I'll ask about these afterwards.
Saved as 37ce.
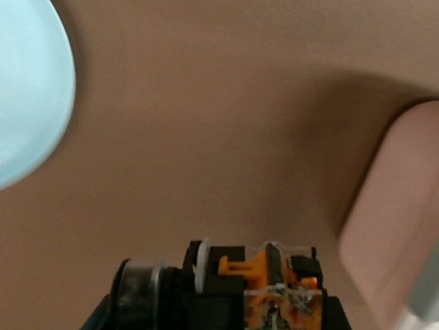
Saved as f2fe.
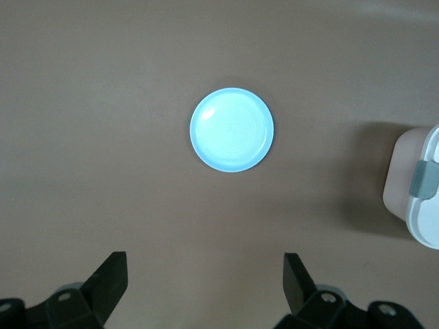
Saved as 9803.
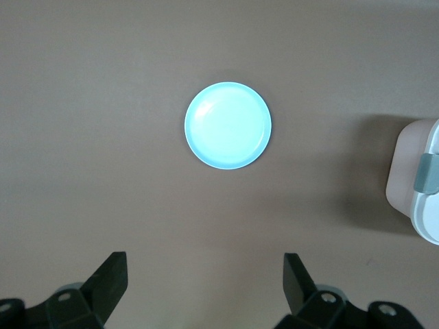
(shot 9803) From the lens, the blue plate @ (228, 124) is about 57.9 cm away.
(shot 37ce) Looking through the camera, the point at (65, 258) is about 38.4 cm away.
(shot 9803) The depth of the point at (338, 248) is 61.3 cm.
